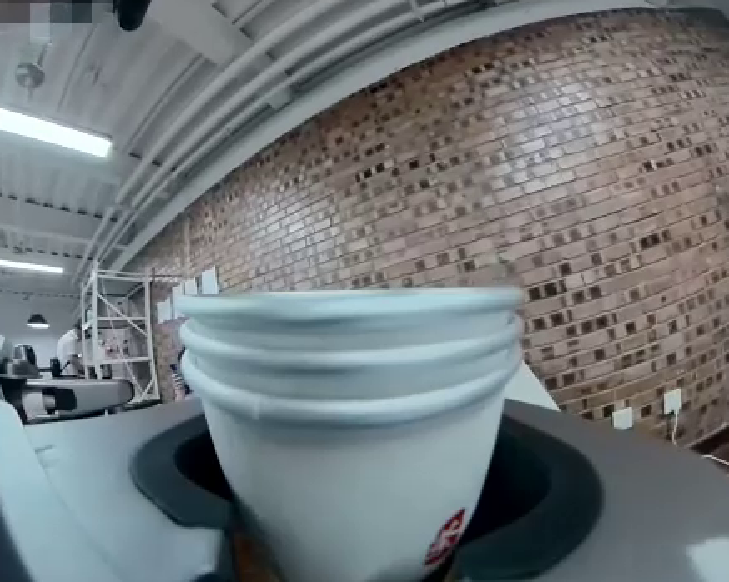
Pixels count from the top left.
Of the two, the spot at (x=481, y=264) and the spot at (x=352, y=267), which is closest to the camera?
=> The spot at (x=481, y=264)
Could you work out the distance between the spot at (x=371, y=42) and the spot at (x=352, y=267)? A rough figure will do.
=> 136 cm
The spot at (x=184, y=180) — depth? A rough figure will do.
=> 188 cm
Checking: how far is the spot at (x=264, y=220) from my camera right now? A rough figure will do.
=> 140 cm
